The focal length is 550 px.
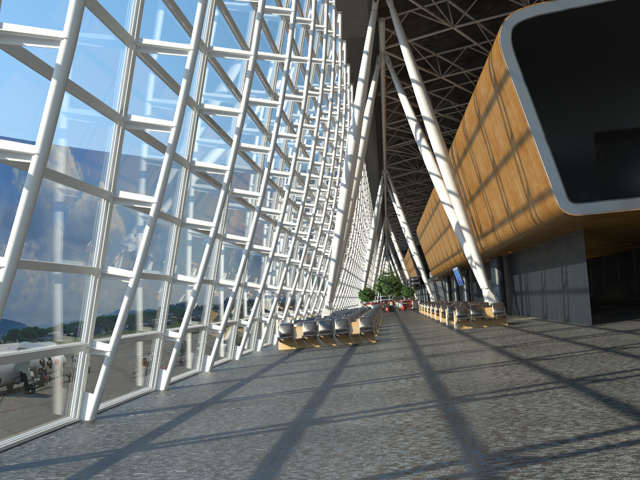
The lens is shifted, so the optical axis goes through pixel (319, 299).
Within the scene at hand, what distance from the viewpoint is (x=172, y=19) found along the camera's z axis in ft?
30.1

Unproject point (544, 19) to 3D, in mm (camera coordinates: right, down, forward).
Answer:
(5791, -7221, 14203)

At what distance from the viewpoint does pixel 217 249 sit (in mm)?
13393

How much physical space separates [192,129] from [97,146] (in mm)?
3389

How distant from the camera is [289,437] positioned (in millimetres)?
5934

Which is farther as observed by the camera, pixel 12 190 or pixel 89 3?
pixel 89 3

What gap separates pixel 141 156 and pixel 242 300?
8.00 meters

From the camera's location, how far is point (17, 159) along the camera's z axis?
533 cm

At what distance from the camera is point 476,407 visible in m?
6.58

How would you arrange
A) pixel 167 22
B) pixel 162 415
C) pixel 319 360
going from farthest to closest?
pixel 319 360 > pixel 167 22 > pixel 162 415

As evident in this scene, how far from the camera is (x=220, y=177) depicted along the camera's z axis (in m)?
12.8

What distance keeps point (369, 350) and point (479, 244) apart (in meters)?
12.2

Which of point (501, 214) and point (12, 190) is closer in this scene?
point (12, 190)

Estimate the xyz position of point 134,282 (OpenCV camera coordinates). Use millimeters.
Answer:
(-2692, -246, 7977)

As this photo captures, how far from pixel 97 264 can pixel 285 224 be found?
1100 centimetres

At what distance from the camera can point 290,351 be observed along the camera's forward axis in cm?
1737

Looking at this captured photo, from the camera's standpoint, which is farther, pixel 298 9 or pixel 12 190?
pixel 298 9

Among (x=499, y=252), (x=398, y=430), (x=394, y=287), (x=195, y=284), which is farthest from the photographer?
(x=394, y=287)

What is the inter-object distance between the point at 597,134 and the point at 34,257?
19.4 m

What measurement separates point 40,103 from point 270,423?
4.59 meters

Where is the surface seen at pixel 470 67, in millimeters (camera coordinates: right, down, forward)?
(10934, -16877, 40082)

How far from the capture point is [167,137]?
31.9ft

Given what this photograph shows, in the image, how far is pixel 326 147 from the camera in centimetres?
2120
